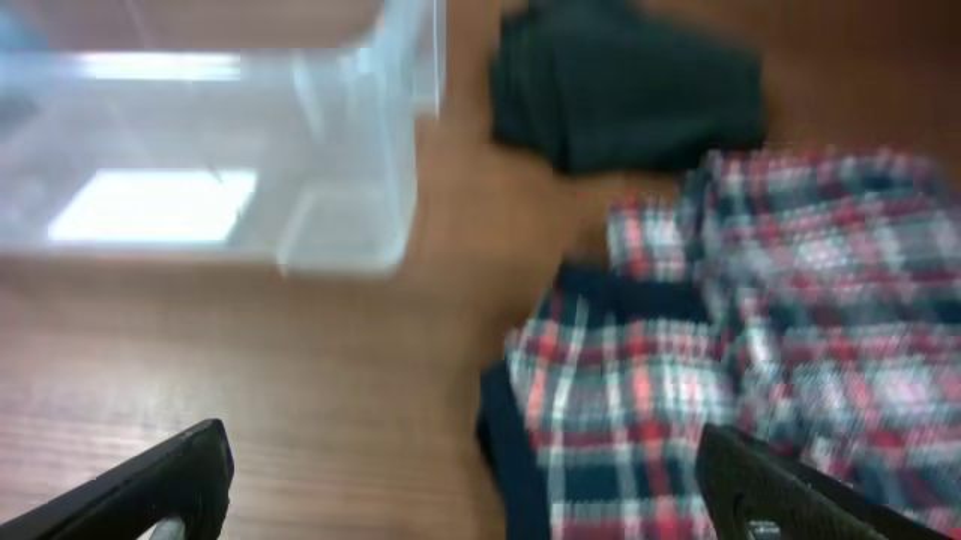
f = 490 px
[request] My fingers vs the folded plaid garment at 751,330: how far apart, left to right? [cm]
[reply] 11.7 right
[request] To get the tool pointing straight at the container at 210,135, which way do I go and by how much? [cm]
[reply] 11.4 left / 3.7 up
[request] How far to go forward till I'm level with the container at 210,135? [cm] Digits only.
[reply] 14.0
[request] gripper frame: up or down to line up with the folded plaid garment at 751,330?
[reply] down
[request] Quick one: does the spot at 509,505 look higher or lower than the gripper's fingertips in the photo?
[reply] lower
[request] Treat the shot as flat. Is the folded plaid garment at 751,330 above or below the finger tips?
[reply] above
